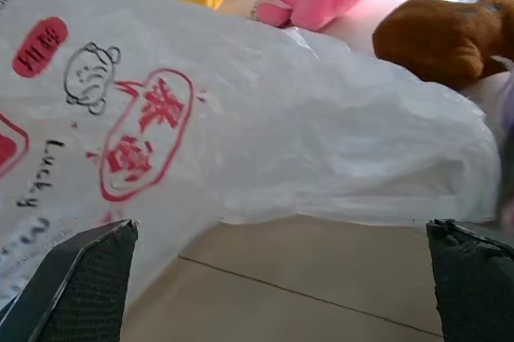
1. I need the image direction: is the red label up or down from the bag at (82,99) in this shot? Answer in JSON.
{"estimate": "up"}
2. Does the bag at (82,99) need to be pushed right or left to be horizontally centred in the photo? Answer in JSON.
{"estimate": "right"}
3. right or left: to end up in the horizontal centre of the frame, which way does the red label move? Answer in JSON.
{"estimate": "right"}
